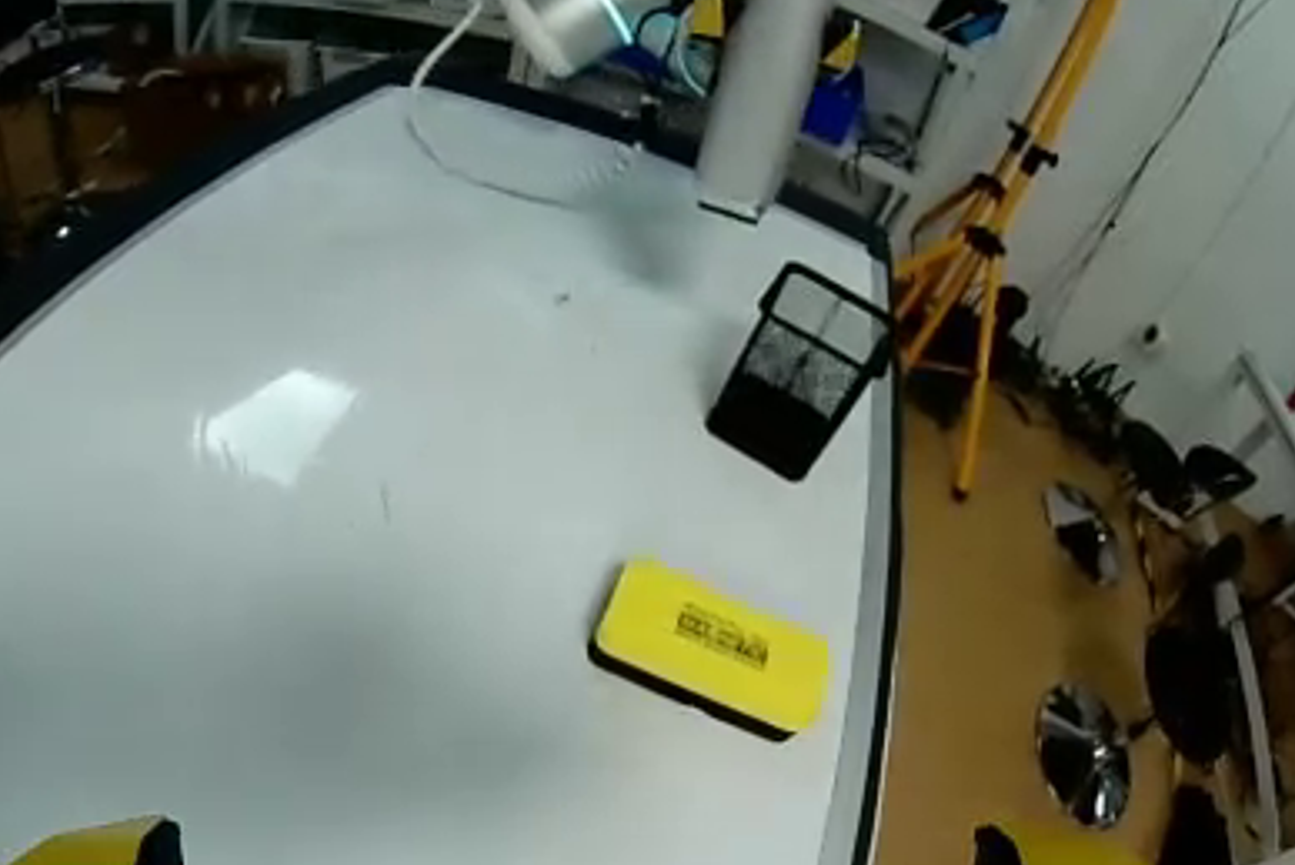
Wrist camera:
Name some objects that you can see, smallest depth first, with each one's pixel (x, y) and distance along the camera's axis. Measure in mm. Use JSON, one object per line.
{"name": "yellow whiteboard eraser", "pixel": [752, 669], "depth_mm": 310}
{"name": "black mesh pen holder", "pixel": [816, 345], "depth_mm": 354}
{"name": "gray storage bin", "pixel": [298, 58], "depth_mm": 1837}

